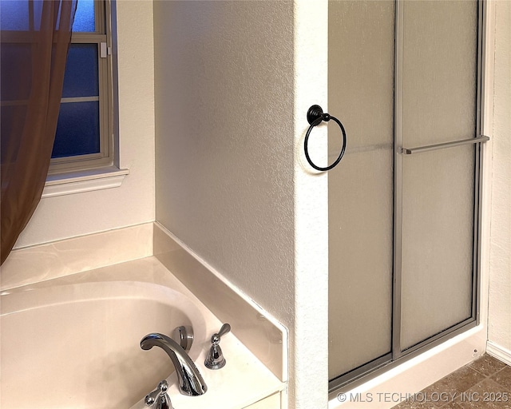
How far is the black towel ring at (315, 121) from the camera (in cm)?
146.5
